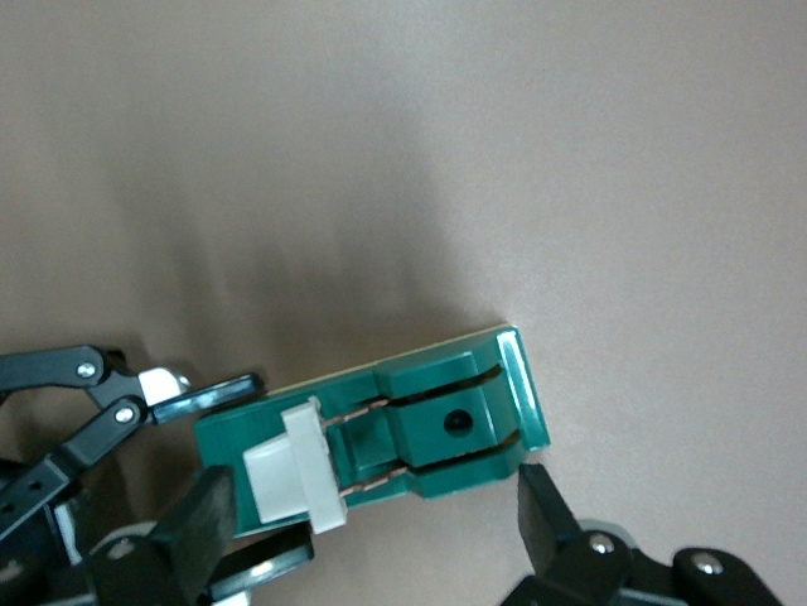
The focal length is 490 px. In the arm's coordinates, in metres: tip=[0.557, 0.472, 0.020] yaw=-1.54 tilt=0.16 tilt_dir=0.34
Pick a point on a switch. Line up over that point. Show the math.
Switch: at (429, 422)
Where the gripper would land: (374, 482)
Gap right in the image: about 0.018 m
Gap up in the image: about 0.022 m
Image right, in the arm's axes = (cos(yaw), sin(yaw)) = (cos(-1.54), sin(-1.54)) = (0.031, -1.000)
Image up, in the arm's axes = (-sin(yaw), cos(yaw)) = (1.000, 0.031)
Move = gap right * image right + gap up * image up = 0.018 * (0.031, -1.000) + 0.022 * (1.000, 0.031) = (0.023, -0.017) m
New position = tip + move = (0.557, 0.472) + (0.023, -0.017) = (0.580, 0.455) m
Distance to move = sqrt(0.023^2 + (-0.017)^2) = 0.029 m
Lined up before moving (within 0.02 m)? 0.029 >= 0.02, so no
